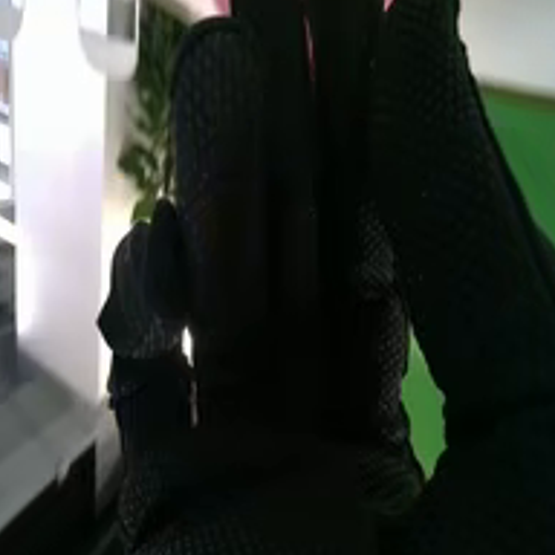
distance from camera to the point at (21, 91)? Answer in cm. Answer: It's roughly 253.3 cm from the lens.
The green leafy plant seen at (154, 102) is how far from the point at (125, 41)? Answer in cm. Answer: Best guess: 30.7 cm.
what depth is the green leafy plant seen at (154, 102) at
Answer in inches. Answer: Estimated at 95.3 in.
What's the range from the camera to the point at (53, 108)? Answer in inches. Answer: 96.7 in from the camera.
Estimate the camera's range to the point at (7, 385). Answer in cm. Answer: Looks like 285.7 cm.
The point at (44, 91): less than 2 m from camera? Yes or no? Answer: No.
